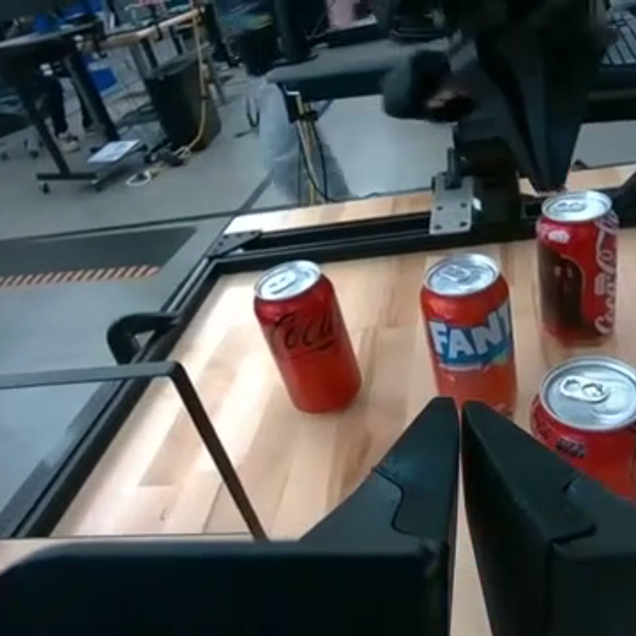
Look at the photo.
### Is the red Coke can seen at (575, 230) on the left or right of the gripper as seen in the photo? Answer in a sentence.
To bring the tool in line with the red Coke can seen at (575, 230), nudge it right.

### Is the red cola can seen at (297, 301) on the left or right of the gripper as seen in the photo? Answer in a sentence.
To bring the tool in line with the red cola can seen at (297, 301), nudge it left.

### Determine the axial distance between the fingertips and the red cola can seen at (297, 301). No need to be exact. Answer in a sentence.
The remaining forward travel before the fingers are even with the red cola can seen at (297, 301) is 31 centimeters.

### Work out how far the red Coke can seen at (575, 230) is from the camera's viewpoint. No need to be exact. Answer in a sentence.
Along the camera's viewing axis, the red Coke can seen at (575, 230) is 44 centimeters out.

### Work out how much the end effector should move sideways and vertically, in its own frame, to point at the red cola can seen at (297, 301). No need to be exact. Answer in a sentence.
The in-plane displacement from the gripper axis to the red cola can seen at (297, 301) amounts to 9 centimeters to the left and 8 centimeters down.

